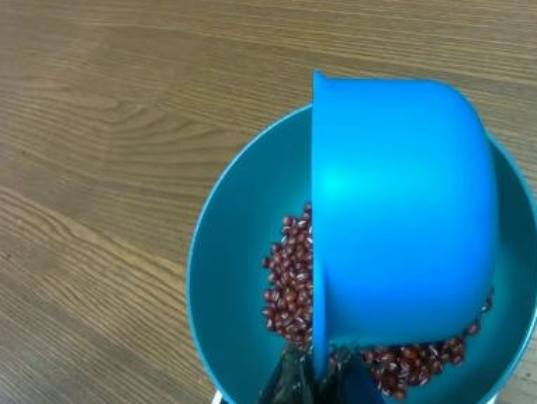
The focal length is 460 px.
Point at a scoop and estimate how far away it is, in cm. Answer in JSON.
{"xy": [401, 168], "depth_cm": 10.7}
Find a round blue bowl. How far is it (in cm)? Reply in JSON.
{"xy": [260, 190], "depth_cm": 26.3}
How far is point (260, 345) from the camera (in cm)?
24.7
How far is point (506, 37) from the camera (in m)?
0.34
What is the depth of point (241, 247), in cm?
26.1
